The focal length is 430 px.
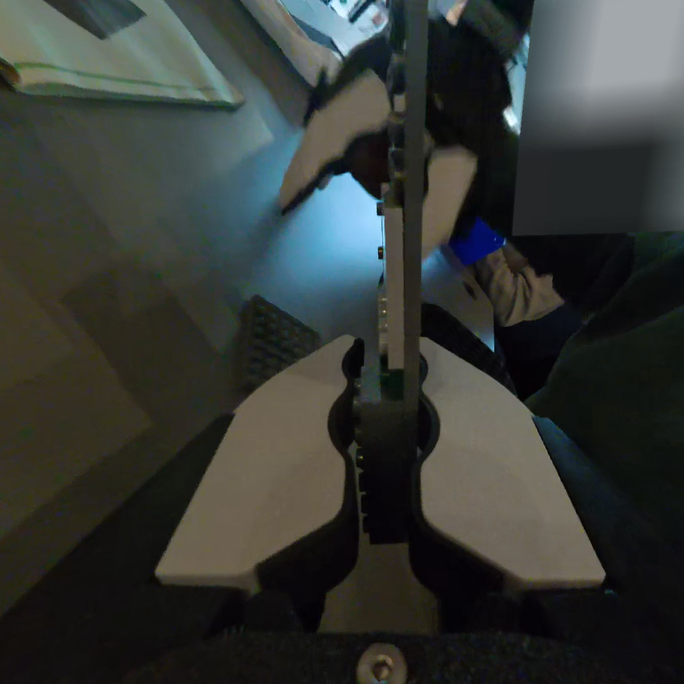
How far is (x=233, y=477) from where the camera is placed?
0.08 m

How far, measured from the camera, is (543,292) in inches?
37.20

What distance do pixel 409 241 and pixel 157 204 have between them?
18.5 centimetres

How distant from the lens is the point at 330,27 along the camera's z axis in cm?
115.0

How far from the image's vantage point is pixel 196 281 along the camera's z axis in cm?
22.4

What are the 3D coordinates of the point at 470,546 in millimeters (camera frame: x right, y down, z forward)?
(20, 32, 63)

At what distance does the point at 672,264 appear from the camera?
32.1cm

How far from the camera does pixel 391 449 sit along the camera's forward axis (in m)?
0.10

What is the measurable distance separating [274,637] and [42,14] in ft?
1.00

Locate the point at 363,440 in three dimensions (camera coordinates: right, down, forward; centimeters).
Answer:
(0.6, 2.3, 9.6)

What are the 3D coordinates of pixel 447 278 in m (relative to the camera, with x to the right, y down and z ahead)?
(0.148, -0.084, 0.582)

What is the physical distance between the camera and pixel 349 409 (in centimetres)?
10.4

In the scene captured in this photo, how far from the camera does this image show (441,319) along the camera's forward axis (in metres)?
0.41

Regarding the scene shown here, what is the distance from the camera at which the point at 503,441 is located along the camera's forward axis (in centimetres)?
8.3

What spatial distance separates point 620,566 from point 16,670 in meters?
0.08
